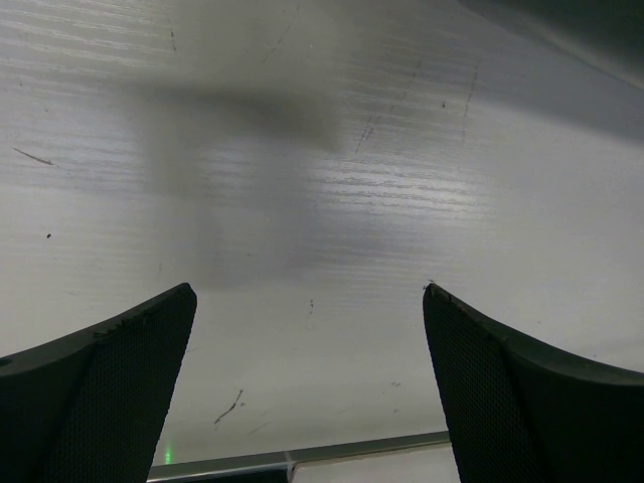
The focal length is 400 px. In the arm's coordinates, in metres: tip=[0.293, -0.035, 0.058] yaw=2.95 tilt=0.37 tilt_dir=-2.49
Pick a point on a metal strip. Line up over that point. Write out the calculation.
Metal strip: pixel (226, 467)
Where the gripper would land: (283, 221)
Offset right in the image ~ -0.056 m
Offset up in the image ~ -0.226 m
Image right, in the arm's axes = (cos(yaw), sin(yaw)) = (cos(2.95), sin(2.95)) = (-0.982, 0.190)
Image up, in the arm's axes = (-sin(yaw), cos(yaw)) = (-0.190, -0.982)
Move = offset right * image right + offset up * image up = -0.056 * (-0.982, 0.190) + (-0.226) * (-0.190, -0.982) = (0.098, 0.211) m
Goal = tip + move = (0.293, -0.035) + (0.098, 0.211) = (0.391, 0.176) m
Length of the move = sqrt(0.098**2 + 0.211**2) = 0.233 m
Lined up before moving (within 0.02 m)? 0.233 >= 0.02, so no
